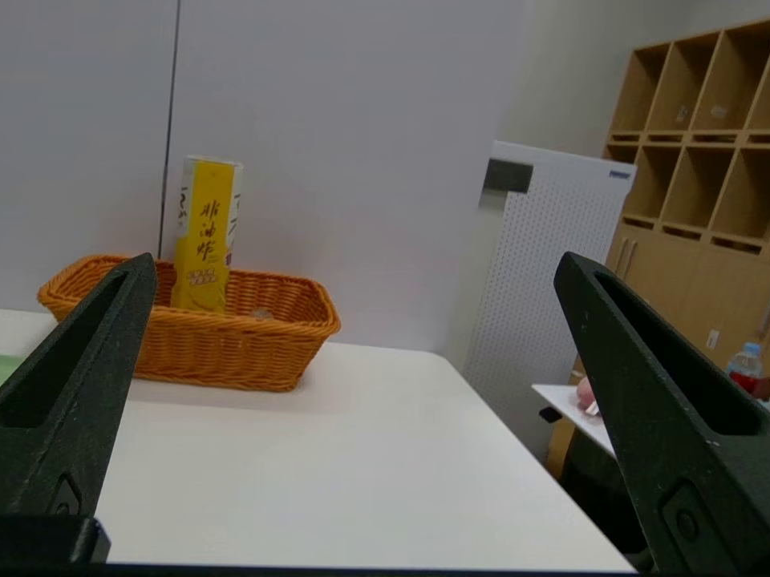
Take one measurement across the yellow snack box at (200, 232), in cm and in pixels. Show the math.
Physical span ~ 5.6 cm
Opposite edges: (178, 230), (233, 237)
Apparent span = sqrt((233 - 178)**2 + (237 - 230)**2) = 55 px
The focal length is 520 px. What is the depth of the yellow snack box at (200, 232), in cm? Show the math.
Distance = focal length * physical span / apparent span = 520 * 5.6 / 55 = 52.9 cm
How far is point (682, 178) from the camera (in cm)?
220.8
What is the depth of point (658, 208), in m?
2.411
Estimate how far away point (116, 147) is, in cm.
61.4
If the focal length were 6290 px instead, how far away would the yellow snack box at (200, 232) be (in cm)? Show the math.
Distance = focal length * physical span / apparent span = 6290 * 5.6 / 55 = 640.4 cm
